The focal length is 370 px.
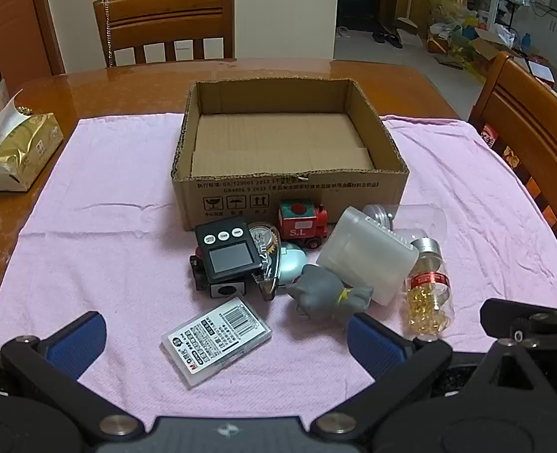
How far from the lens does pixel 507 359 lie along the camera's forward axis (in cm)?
8.2

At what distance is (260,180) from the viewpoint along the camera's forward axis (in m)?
0.370

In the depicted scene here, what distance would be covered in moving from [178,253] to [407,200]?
29.9 centimetres

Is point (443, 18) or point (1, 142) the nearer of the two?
point (1, 142)

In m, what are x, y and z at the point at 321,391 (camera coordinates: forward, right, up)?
(0.299, 0.041, -0.142)

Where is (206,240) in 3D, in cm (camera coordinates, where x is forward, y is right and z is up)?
(35.4, -7.0, -1.3)

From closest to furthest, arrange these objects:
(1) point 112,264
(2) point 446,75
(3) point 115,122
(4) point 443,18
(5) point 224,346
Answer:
(5) point 224,346
(1) point 112,264
(3) point 115,122
(2) point 446,75
(4) point 443,18

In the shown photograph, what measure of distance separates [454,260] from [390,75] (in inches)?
20.34

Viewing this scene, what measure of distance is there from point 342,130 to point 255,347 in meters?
0.365

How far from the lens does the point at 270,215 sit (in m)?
0.408

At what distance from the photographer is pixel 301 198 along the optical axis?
394 millimetres

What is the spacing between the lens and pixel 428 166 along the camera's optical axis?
1.732ft

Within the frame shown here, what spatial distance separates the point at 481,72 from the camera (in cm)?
282.2

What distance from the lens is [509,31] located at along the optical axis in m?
2.930

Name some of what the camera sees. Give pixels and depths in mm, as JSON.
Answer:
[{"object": "capsule bottle", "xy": [428, 296], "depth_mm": 330}, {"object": "red toy train", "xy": [304, 219], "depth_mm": 375}, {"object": "empty cardboard box", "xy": [289, 184], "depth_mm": 379}, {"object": "tissue pack", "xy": [21, 152], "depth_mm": 429}, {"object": "flat labelled case", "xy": [217, 341], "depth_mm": 315}, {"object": "black timer", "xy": [230, 254], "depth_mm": 346}]

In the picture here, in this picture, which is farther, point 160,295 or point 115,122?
point 115,122

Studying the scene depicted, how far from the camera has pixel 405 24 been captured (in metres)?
3.381

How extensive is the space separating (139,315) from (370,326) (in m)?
0.272
